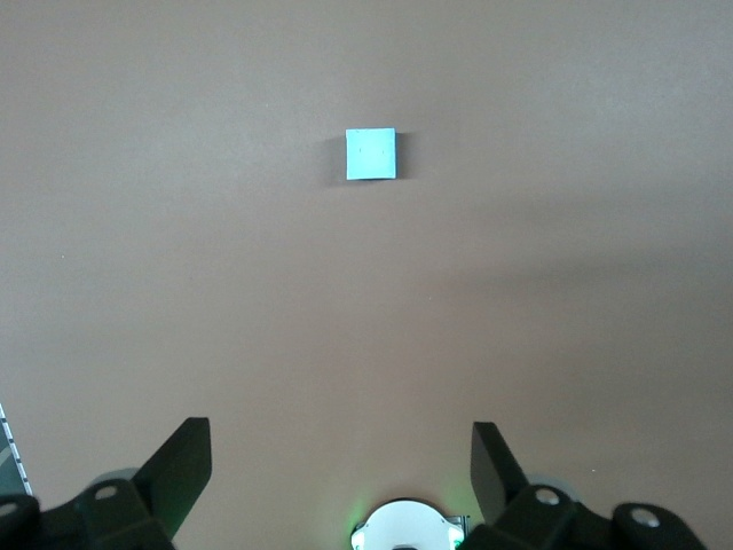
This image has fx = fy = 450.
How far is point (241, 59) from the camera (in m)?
0.573
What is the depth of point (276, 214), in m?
0.620
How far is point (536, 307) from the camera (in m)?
0.631
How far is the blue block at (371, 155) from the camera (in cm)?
52.2
